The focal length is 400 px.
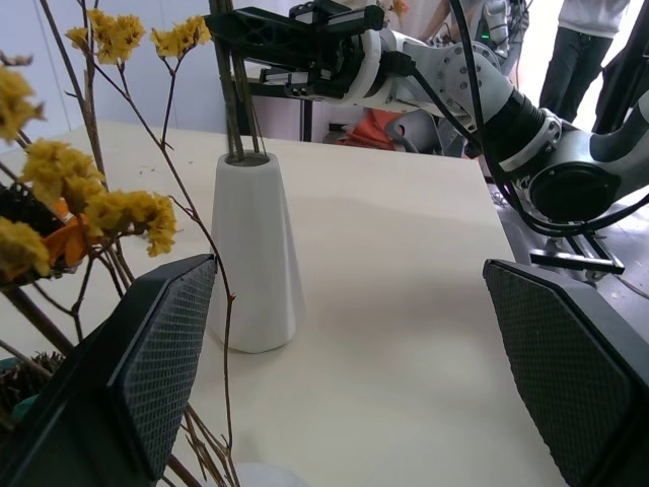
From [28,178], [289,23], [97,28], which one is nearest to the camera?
[28,178]

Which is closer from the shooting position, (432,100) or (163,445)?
(163,445)

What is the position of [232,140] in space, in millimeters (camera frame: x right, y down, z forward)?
(-60, -71, 270)

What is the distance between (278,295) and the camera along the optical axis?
31.5 cm

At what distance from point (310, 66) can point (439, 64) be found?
0.109 metres

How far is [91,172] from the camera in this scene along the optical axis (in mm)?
100

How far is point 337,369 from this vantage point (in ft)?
1.076

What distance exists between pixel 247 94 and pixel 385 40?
4.77 inches

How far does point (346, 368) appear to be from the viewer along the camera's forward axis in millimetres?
329

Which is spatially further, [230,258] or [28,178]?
[230,258]

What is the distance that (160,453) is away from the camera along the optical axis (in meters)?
0.070

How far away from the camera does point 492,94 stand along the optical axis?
318mm

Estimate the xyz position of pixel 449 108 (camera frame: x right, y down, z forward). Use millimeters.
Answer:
(104, -113, 327)

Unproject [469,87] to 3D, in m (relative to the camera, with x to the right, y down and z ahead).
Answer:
(0.114, -0.123, 0.309)

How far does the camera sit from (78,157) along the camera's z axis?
9.8 cm

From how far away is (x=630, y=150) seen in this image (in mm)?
304

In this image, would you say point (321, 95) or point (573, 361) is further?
point (321, 95)

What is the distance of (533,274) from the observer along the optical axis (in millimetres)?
84

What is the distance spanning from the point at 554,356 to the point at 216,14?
23.0cm

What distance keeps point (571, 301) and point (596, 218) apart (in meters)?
0.347

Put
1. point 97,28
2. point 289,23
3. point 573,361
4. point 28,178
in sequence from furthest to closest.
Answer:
point 289,23 > point 97,28 > point 28,178 > point 573,361

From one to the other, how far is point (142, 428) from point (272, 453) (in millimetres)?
226
